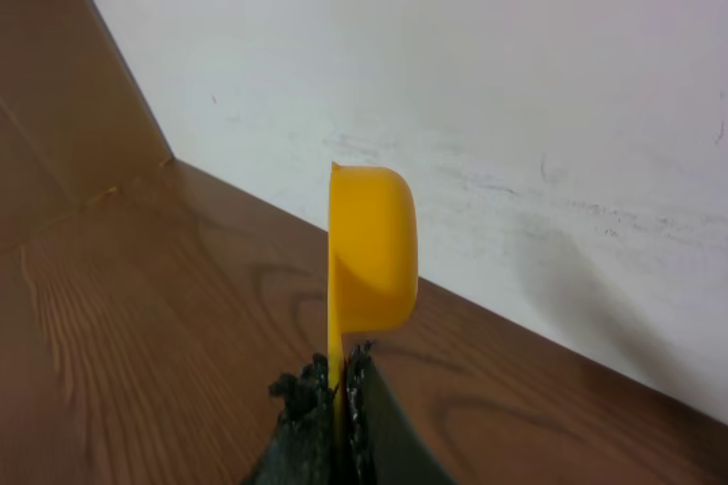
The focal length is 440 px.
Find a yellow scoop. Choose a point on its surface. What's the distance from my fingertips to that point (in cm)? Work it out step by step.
Where the fingertips would meet: pixel (326, 400), depth ≈ 9.5 cm
Yellow scoop: pixel (372, 210), depth ≈ 10.0 cm
Forward = object depth − fingertip depth = 10.0 − 9.5 = 0.5 cm
Right of the fingertips ≈ 1.0 cm
Down from the fingertips ≈ -4.2 cm
Distance = √(forward² + right² + down²) = √(0.5² + 1.0² + (-4.2)²) = 4.3 cm
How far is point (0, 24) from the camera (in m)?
0.71
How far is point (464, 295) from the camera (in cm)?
42.5
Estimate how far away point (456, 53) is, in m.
0.28
